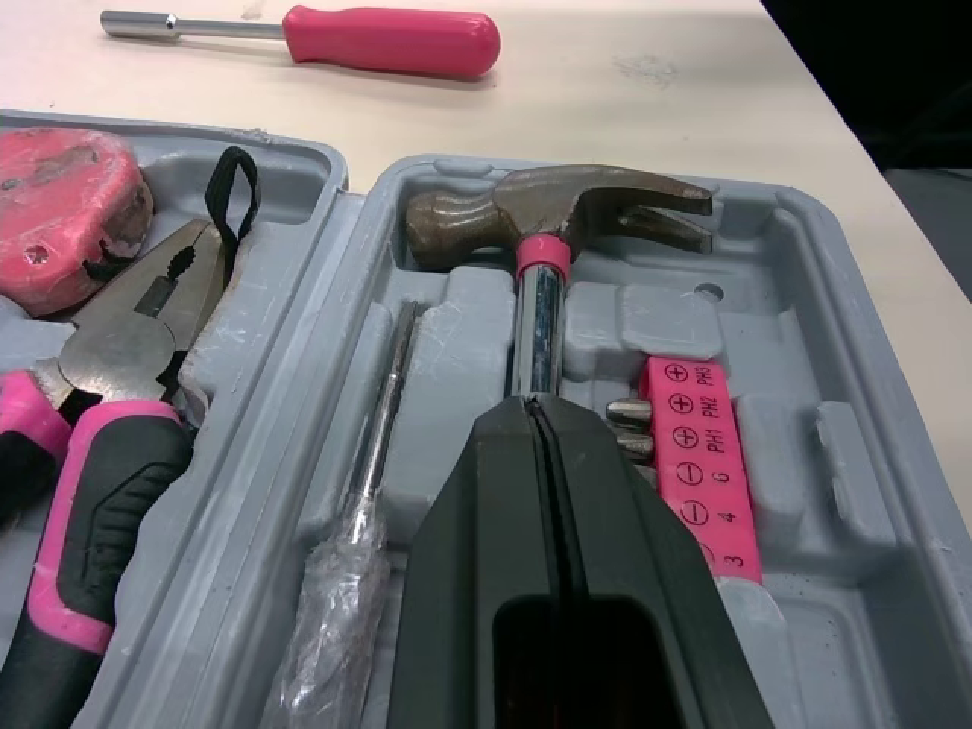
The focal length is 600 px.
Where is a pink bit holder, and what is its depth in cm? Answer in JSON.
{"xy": [690, 456], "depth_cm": 10.9}
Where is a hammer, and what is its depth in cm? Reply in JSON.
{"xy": [555, 213], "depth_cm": 13.8}
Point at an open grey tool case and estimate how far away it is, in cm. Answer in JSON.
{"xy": [828, 503], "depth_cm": 10.8}
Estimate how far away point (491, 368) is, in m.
0.123
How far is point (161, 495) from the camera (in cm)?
10.3
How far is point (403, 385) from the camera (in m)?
0.123
